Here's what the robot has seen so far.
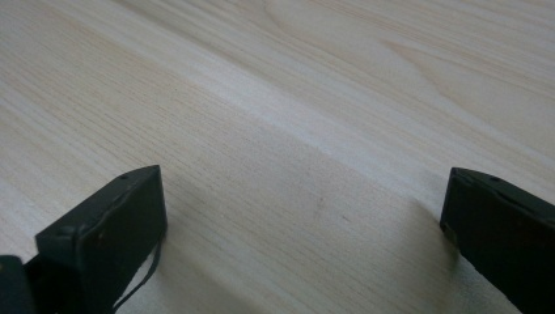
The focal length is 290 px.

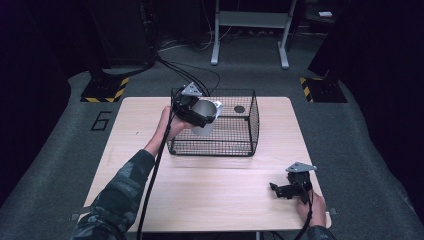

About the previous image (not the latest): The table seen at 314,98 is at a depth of twelve centimetres.
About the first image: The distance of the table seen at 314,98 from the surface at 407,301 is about eight centimetres.
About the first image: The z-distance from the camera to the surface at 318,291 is nine centimetres.
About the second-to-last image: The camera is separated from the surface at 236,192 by ten centimetres.
